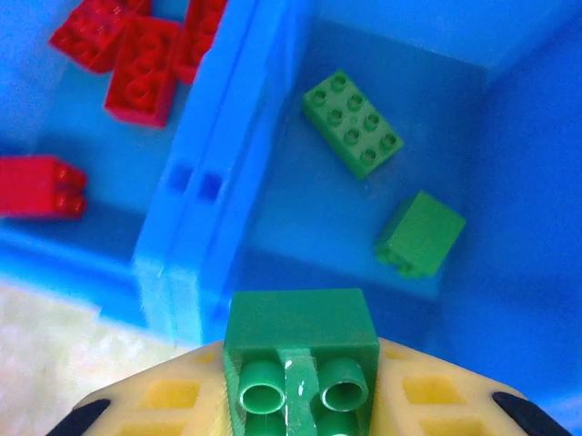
Using depth, how far is the point at <56, 415> from the green brick at <300, 341>? That's roughly 0.219 meters.
Using depth, how far is the point at <81, 100> from the point at <229, 165>? That's roughly 0.174 meters.
Using depth, how far is the point at <22, 201> from the point at <199, 369>? That's roughly 0.178 meters.
Using depth, how far is the point at <5, 305> from the point at <325, 53>? That's roughly 0.263 meters.
How far does the camera sit from the green brick at <300, 341>? About 0.072 meters from the camera.
what depth is the point at <81, 100> at The depth is 0.232 meters.
